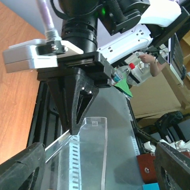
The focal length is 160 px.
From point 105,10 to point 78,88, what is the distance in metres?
0.136

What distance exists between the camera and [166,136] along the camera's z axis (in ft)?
9.120

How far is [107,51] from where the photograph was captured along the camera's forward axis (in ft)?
1.405

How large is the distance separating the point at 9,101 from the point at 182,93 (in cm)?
357.1

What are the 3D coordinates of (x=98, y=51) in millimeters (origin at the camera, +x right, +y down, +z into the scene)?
(4, -52, 187)

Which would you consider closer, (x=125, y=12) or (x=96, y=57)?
(x=96, y=57)

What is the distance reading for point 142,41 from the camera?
0.424m

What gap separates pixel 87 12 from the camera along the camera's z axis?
0.208 meters

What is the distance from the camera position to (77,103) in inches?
8.03

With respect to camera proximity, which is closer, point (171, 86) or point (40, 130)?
point (40, 130)

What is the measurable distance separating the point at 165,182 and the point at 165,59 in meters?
0.849

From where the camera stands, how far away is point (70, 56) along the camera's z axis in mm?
200

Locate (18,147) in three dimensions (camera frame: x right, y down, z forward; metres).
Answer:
(-0.158, 0.108, 0.318)

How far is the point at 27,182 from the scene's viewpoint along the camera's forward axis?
79mm

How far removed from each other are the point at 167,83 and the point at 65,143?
3.557 meters

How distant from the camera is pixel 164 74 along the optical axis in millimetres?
3513

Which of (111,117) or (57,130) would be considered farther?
(111,117)

